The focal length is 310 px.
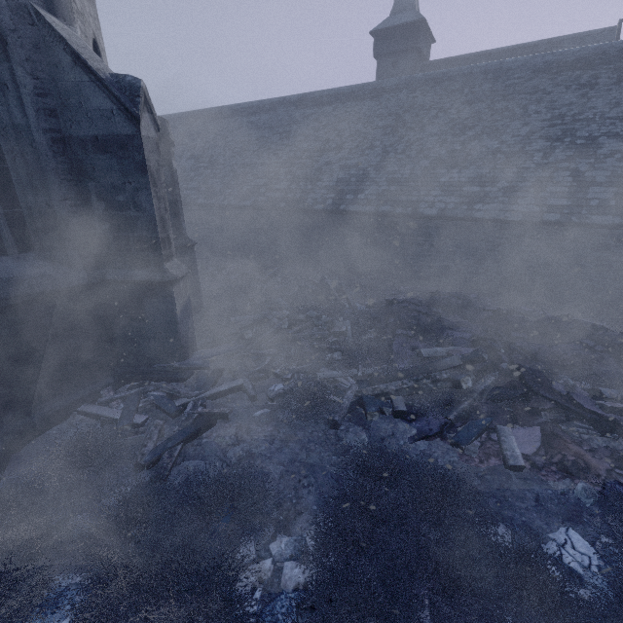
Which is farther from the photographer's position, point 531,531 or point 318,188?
point 318,188

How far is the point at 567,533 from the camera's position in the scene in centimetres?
372

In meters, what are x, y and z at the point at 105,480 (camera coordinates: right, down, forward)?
(-2.80, 2.30, 4.24)

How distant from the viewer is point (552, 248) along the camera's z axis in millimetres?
10188

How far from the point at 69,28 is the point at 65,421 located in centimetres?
631

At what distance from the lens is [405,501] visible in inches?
150

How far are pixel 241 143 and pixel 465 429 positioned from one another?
20.0 meters

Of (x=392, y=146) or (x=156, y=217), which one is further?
(x=392, y=146)

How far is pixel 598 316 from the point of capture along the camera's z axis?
9523mm

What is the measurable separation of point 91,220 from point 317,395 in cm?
508

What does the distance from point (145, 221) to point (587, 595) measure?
750 centimetres

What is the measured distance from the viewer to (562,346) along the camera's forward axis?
7.23 m

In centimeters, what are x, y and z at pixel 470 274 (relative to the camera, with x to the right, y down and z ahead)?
(598, -137, 1170)

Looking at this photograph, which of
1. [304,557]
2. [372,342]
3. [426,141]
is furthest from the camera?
[426,141]

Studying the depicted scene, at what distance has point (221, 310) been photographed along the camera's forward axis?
10344 millimetres

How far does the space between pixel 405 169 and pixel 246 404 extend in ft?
38.5

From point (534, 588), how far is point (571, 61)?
1809cm

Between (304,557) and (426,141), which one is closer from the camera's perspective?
(304,557)

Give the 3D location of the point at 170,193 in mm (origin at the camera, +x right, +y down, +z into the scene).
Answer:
(-3718, -3126, 8234)

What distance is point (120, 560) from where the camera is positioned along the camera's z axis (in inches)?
126

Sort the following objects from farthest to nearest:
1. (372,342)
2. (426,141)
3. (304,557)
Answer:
(426,141) > (372,342) > (304,557)

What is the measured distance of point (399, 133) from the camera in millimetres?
14312

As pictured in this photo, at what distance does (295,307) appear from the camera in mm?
9516
